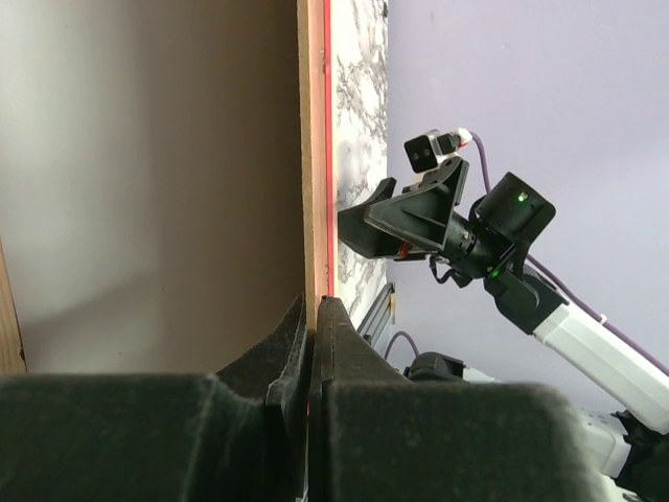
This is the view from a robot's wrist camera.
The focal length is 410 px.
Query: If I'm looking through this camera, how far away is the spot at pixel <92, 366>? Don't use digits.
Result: One hundred sixty-nine millimetres.
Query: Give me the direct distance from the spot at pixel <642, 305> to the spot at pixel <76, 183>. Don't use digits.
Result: Eight hundred fifty millimetres.
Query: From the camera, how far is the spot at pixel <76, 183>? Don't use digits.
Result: One hundred fifty-six millimetres.
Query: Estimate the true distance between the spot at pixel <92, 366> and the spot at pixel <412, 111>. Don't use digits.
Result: Six hundred eighty-three millimetres.
